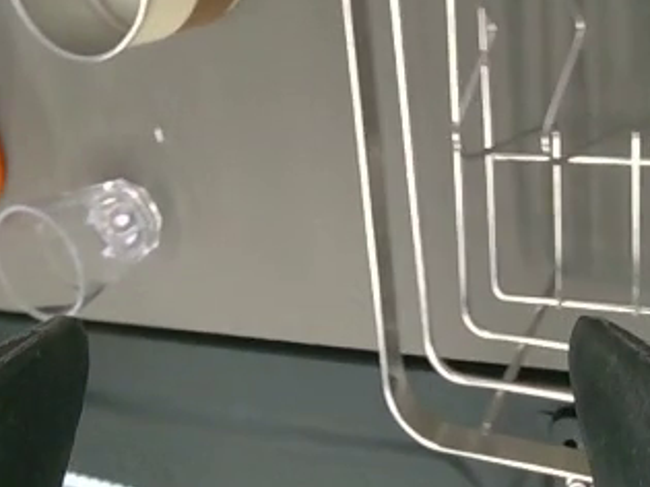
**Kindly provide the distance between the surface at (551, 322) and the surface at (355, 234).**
10.3 cm

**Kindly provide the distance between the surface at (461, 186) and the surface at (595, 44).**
8.6 cm

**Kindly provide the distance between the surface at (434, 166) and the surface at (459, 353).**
9.6 cm

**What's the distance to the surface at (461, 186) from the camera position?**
36.5 cm

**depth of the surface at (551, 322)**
36.8 cm

